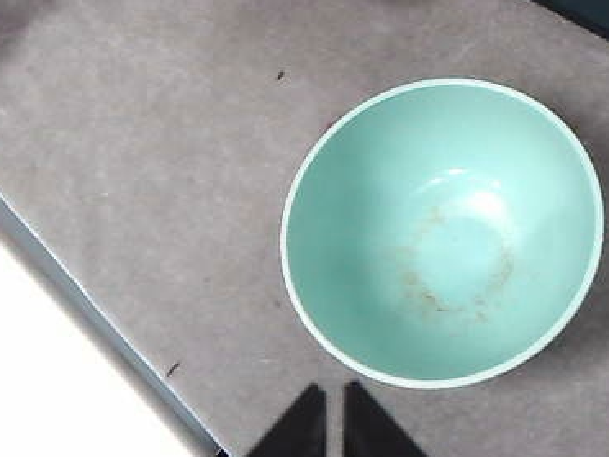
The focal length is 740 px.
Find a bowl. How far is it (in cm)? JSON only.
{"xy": [442, 220], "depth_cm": 32.9}
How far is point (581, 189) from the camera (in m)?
0.27
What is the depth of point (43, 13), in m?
0.46
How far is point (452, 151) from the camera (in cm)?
31.9
